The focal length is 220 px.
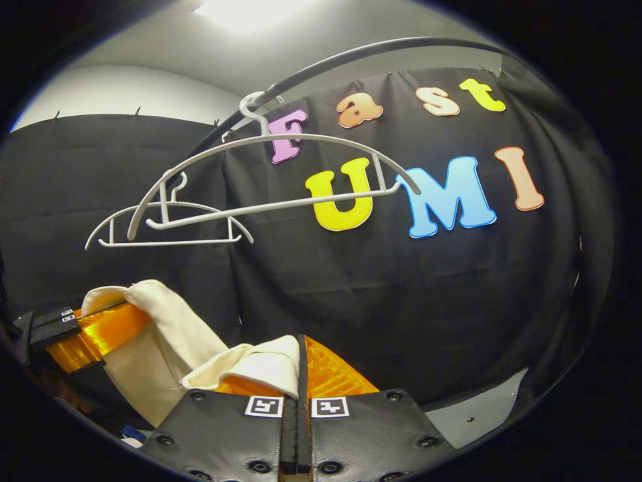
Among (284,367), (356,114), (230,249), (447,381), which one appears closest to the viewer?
(284,367)

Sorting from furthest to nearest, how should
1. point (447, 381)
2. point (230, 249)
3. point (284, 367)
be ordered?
point (230, 249) → point (447, 381) → point (284, 367)

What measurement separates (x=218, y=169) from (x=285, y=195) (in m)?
0.528

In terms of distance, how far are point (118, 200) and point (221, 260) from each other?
615mm

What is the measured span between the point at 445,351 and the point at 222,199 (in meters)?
1.363

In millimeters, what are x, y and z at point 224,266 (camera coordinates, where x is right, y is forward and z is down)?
(-479, 985, 145)

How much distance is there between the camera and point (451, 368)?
0.605 metres

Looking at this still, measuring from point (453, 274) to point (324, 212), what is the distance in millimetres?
558

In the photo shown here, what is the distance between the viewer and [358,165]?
0.828 m

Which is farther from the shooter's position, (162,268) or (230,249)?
(230,249)

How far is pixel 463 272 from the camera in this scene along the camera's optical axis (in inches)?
24.35

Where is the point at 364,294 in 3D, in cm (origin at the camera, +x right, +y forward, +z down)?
(16.3, 76.0, 22.3)

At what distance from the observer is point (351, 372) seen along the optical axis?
0.303 ft

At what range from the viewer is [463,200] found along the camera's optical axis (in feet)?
2.059

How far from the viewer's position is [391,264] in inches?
28.78

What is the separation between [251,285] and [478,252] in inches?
38.02

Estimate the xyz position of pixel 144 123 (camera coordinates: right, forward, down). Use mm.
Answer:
(-907, 676, -734)

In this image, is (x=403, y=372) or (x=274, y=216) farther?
(x=274, y=216)

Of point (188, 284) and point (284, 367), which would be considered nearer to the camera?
point (284, 367)

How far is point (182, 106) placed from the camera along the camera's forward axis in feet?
4.655

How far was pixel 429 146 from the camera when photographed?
68.7 centimetres

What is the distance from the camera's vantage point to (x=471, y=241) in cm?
61.2

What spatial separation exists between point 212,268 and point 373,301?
0.738m
